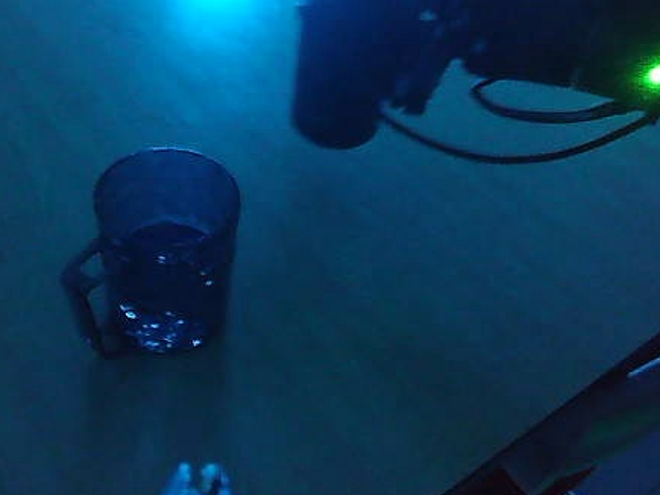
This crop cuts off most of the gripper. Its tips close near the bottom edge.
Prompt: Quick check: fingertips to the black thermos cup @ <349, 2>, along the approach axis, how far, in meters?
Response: about 0.310 m

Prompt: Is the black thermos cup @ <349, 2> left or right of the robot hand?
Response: right

